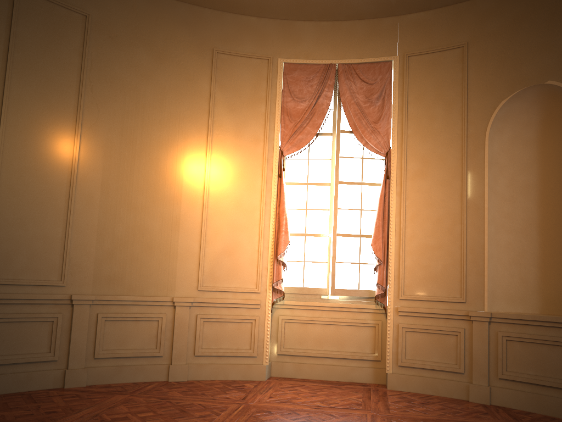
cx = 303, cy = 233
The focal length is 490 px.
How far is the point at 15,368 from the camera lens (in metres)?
4.44

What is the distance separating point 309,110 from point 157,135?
175cm

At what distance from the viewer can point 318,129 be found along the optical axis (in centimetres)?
577

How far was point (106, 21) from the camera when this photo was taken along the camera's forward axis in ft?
16.9

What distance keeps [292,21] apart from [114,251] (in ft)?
11.2

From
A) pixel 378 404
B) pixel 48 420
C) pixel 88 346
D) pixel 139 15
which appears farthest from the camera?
pixel 139 15

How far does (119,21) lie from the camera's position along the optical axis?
5246 millimetres

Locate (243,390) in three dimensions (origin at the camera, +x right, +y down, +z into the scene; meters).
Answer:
(-0.60, 1.58, 4.90)

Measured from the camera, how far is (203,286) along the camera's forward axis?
5429 mm

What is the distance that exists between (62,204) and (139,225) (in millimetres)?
778

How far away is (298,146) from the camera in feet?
18.9

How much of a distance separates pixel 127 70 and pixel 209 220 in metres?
1.84

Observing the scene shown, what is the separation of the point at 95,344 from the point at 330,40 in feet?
14.1

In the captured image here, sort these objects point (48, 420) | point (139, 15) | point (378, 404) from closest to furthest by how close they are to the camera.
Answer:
point (48, 420) → point (378, 404) → point (139, 15)

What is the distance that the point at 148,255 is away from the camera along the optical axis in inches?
206

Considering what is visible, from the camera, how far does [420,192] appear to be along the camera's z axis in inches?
212

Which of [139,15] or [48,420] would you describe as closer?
[48,420]

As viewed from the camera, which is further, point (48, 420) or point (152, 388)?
point (152, 388)

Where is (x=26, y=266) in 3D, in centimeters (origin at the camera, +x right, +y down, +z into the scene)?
(-259, 30, 454)

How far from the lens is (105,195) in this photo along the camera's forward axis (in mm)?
5050

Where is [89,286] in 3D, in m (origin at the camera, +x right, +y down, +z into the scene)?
(-2.16, 0.53, 4.90)

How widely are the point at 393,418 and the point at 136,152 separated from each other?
146 inches

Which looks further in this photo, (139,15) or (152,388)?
(139,15)
